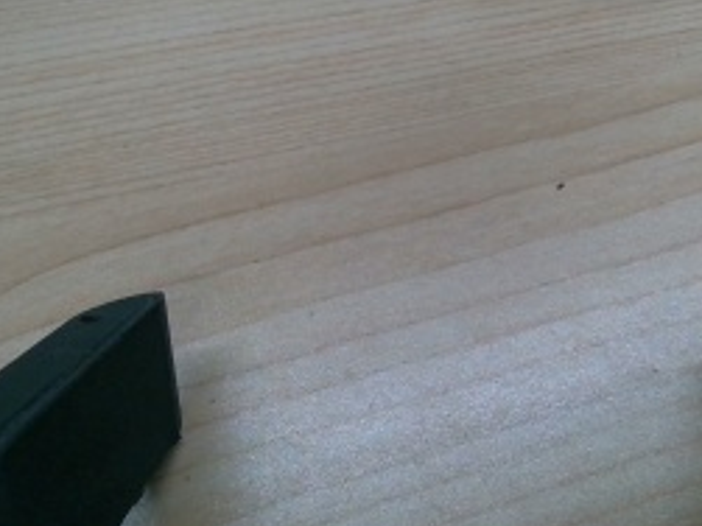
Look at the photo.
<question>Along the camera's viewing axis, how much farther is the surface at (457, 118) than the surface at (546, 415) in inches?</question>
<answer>1 inch</answer>
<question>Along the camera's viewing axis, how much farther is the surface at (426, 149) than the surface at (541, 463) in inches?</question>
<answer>1 inch</answer>
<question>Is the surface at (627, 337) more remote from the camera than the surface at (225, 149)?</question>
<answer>Nope</answer>
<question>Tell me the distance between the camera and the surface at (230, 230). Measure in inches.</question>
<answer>5 inches</answer>
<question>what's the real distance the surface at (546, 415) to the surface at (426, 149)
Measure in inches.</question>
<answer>2 inches</answer>
